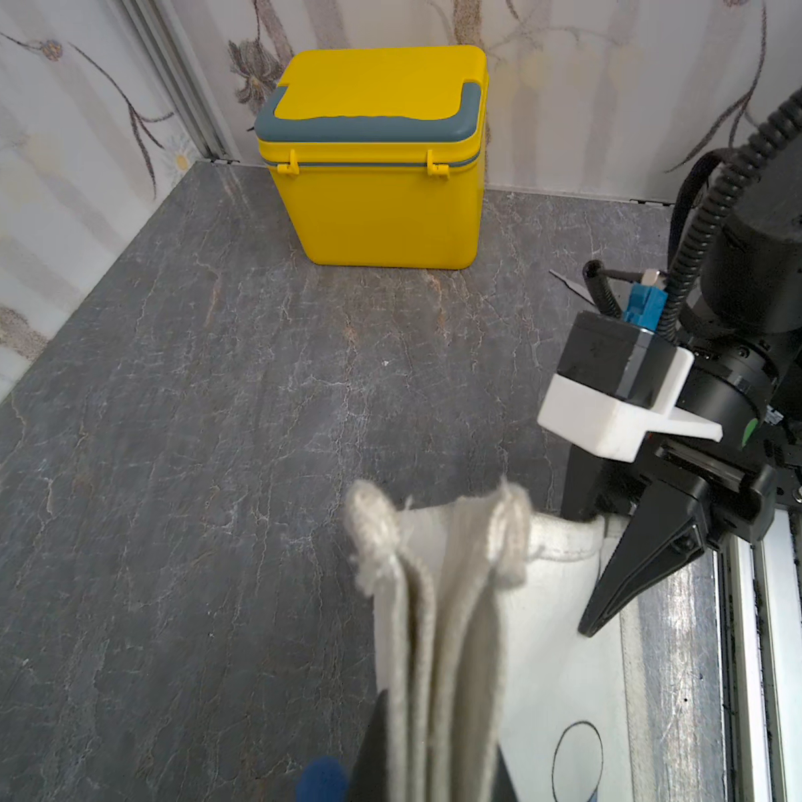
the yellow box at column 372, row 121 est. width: 198 millimetres
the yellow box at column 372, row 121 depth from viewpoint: 374 millimetres
